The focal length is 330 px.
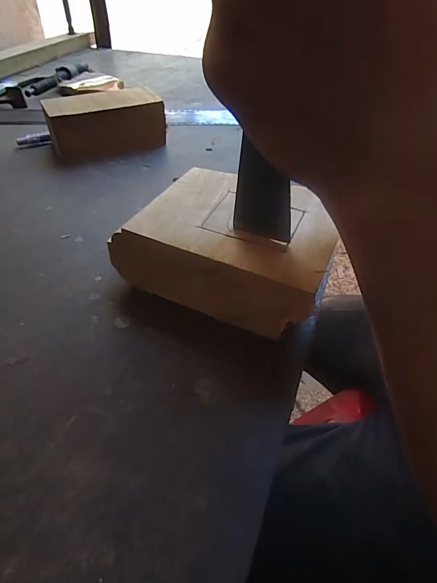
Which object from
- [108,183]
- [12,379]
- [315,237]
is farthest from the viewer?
[108,183]

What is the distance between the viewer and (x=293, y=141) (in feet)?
0.413

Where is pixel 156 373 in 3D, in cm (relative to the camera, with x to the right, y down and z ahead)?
(-2.8, 3.7, 14.5)

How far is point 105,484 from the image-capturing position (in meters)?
0.110

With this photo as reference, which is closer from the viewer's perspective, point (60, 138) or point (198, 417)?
point (198, 417)

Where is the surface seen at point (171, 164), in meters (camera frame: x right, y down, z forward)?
(-0.043, -0.111, 0.304)

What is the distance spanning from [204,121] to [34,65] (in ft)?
1.263

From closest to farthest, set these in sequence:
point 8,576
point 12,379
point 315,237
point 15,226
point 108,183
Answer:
1. point 8,576
2. point 12,379
3. point 315,237
4. point 15,226
5. point 108,183

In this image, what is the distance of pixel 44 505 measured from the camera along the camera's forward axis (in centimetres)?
10.4

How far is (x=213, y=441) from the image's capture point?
12.3 centimetres

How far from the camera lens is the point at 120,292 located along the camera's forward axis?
7.07 inches

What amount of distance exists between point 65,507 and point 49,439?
0.087 feet

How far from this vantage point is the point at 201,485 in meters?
0.112

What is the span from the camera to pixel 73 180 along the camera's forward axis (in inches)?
10.85

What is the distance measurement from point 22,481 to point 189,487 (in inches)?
2.35

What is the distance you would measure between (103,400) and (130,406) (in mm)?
12

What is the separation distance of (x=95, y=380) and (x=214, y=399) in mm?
53

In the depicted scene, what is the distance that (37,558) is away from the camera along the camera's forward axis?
0.308 ft

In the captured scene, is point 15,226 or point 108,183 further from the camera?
point 108,183

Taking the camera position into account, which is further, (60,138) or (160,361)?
(60,138)

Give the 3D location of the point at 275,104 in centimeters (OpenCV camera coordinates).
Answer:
(1.9, -6.2, 11.9)

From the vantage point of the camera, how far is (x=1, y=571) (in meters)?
0.091

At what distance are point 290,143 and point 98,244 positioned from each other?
0.136 meters
